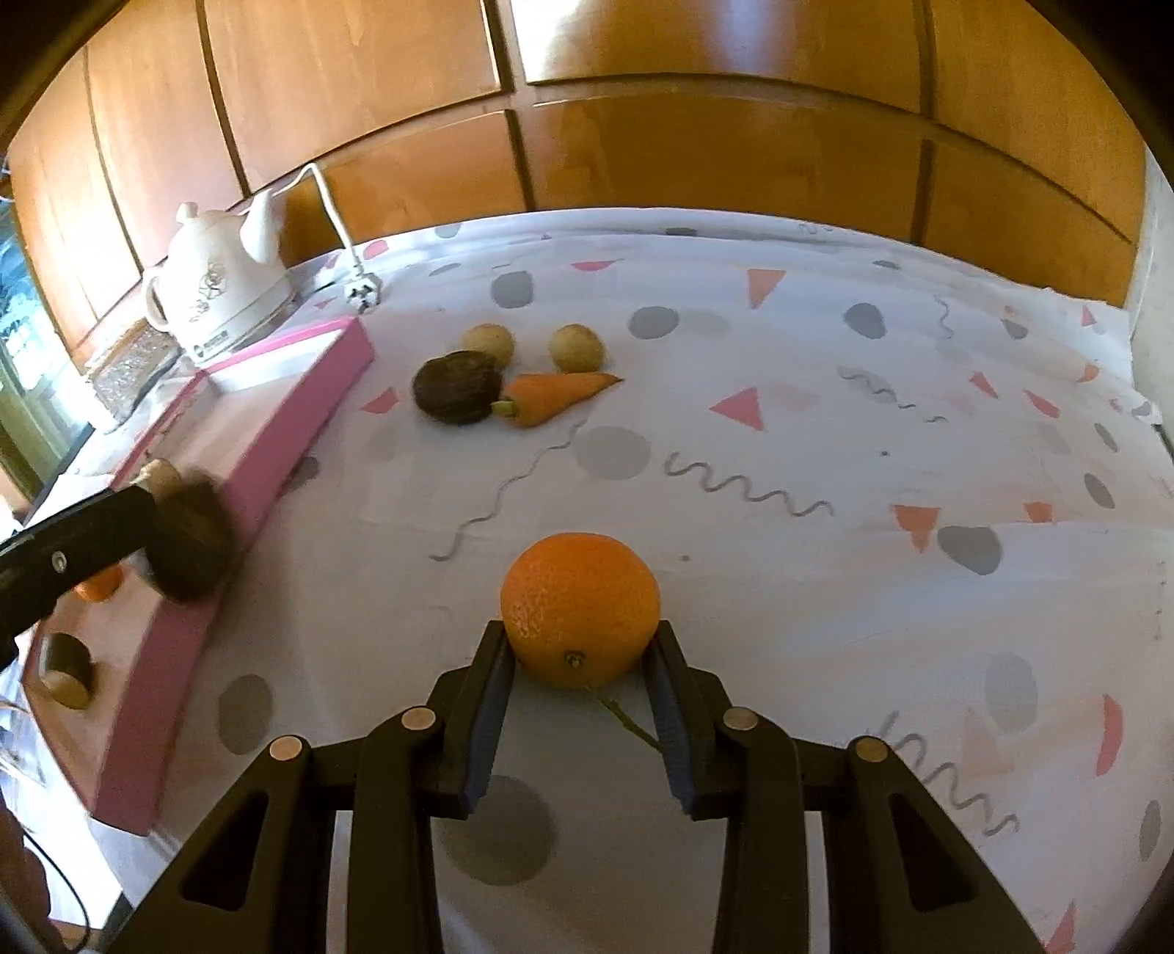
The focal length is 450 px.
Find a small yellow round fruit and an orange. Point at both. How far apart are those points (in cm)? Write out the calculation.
Small yellow round fruit: at (577, 349), depth ≈ 21.4 cm
Orange: at (580, 601), depth ≈ 10.2 cm
Gap in the image plane ≈ 10.1 cm
Depth gap = 21.4 - 10.2 = 11.2 cm
Straight-line distance = √(gap in the image plane² + depth gap²) = √(10.1² + 11.2²) = 15.1 cm
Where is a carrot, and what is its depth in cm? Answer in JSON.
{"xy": [532, 398], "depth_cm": 19.2}
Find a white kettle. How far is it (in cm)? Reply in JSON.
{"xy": [221, 282], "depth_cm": 30.1}
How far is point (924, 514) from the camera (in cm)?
14.3
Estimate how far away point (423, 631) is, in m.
0.137
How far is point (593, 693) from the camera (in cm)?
12.0
